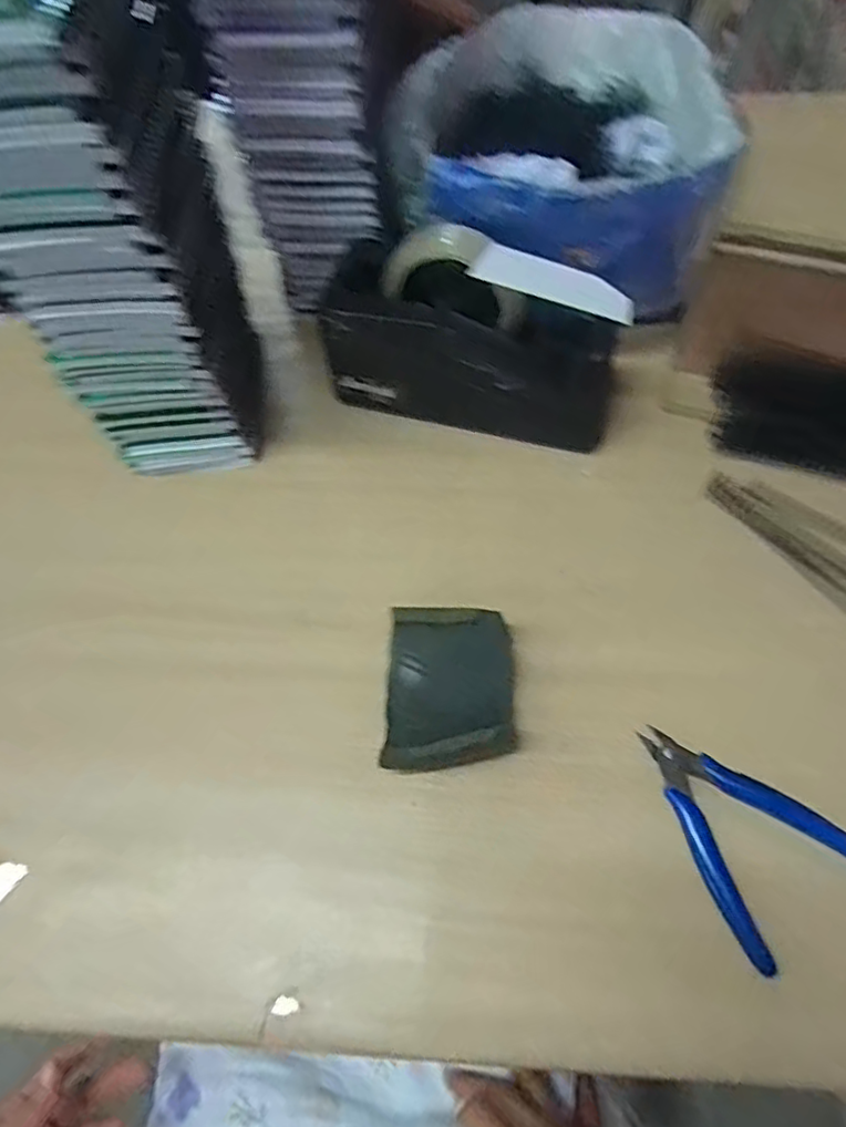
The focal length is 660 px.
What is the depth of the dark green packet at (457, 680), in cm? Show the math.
Opposite edges: (446, 608), (446, 769)
Real size ≈ 9.4 cm
Apparent size = 769 − 608 = 161 px
Depth = focal length × real size / apparent size = 660 × 9.4 / 161 = 38.5 cm
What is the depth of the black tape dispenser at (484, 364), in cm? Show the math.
Opposite edges: (317, 314), (614, 381)
Real size ≈ 21.0 cm
Apparent size = √((614 − 317)² + (381 − 314)²) = 304 px
Depth = focal length × real size / apparent size = 660 × 21.0 / 304 = 45.6 cm
